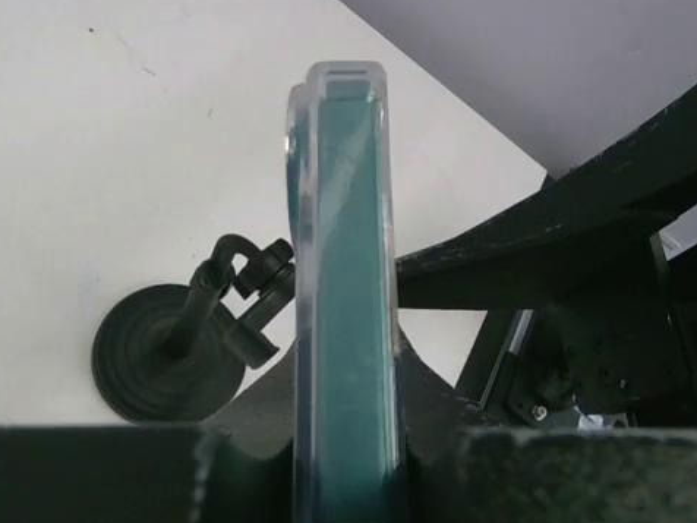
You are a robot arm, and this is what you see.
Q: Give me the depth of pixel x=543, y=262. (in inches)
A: 6.6in
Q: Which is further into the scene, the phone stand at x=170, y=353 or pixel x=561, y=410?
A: pixel x=561, y=410
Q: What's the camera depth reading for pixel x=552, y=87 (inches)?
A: 28.7in
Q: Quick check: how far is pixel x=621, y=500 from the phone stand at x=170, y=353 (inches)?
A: 16.7in
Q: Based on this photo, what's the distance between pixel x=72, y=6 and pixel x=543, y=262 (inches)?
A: 21.9in
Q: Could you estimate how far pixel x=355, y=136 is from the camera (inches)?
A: 3.4in
